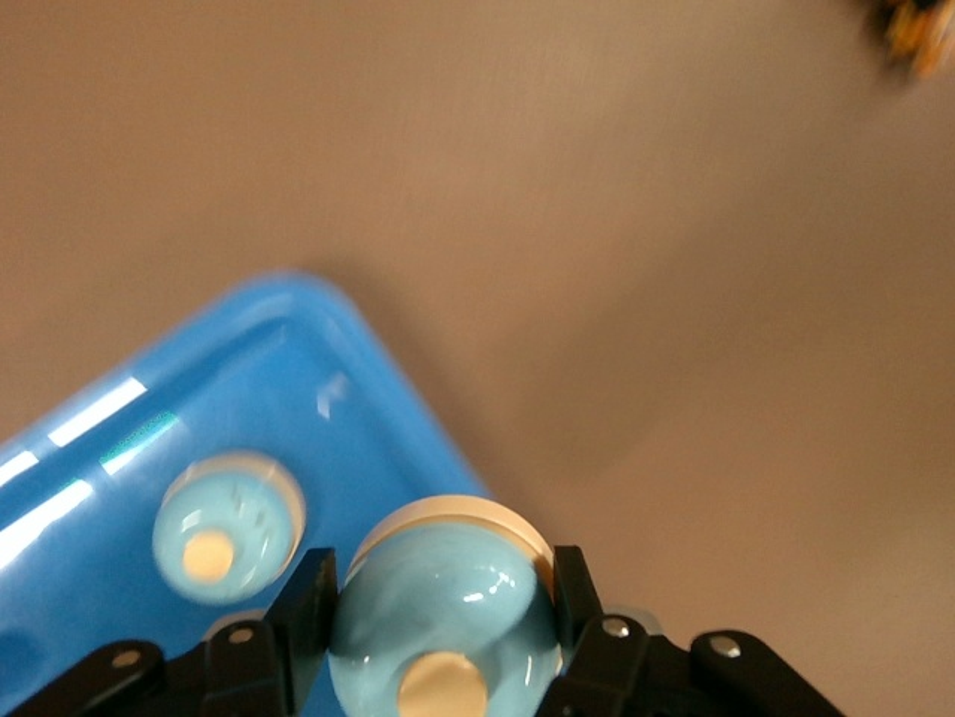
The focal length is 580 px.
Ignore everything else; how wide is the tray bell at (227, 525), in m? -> 0.061
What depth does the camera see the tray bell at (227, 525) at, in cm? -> 23.6
